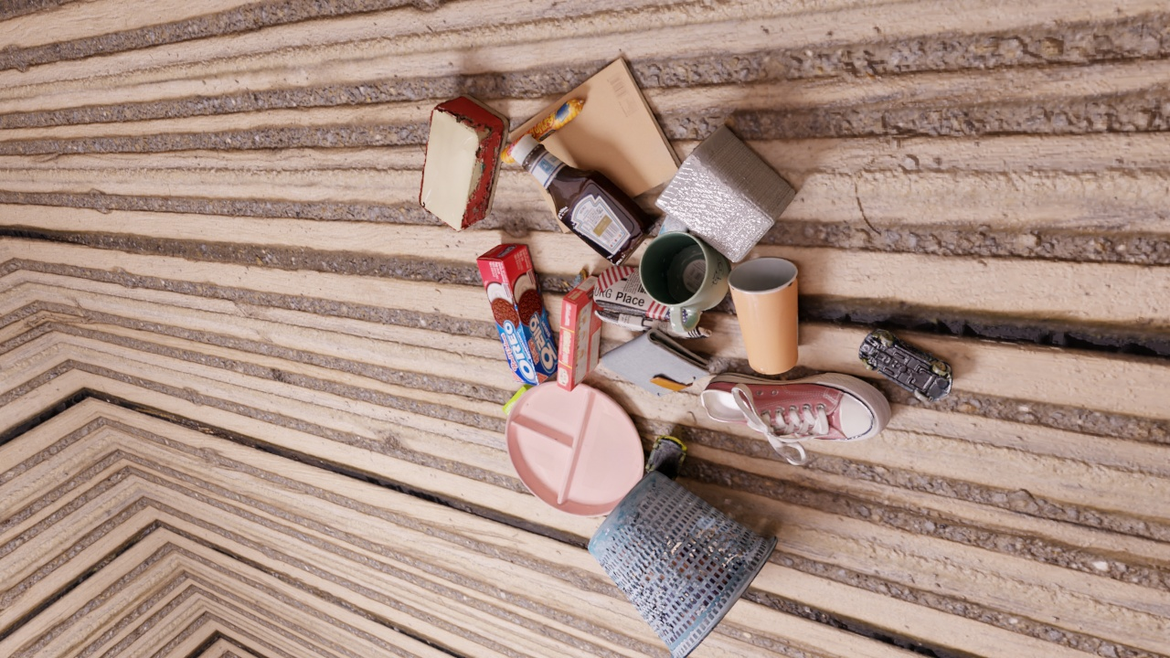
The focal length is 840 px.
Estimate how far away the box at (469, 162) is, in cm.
112.8
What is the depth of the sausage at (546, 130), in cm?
104.8
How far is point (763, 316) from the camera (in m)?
0.941
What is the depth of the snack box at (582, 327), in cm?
115.8
